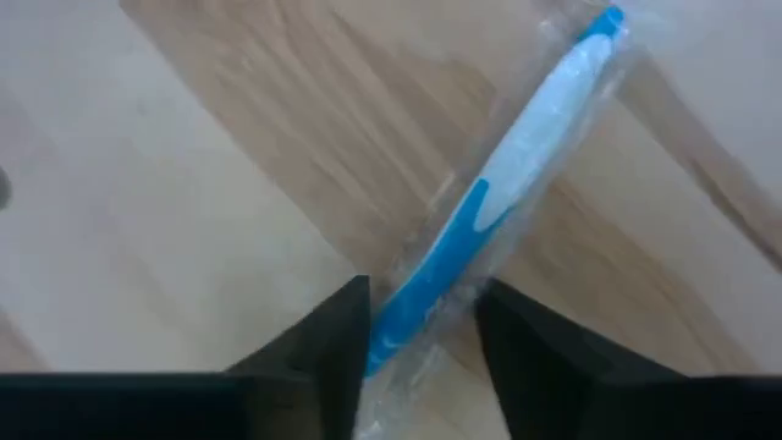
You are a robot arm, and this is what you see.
Query: Does the toothbrush located at column 533, row 139 appear on the left or right relative to the tool tip?
Result: Right
Query: quick one: wrist camera frame, up or down for the fingers to point at the toothbrush located at column 533, row 139
Result: Up
Query: Tell me how far into the scene the toothbrush located at column 533, row 139 sits, measured from the camera.
Result: 97 mm
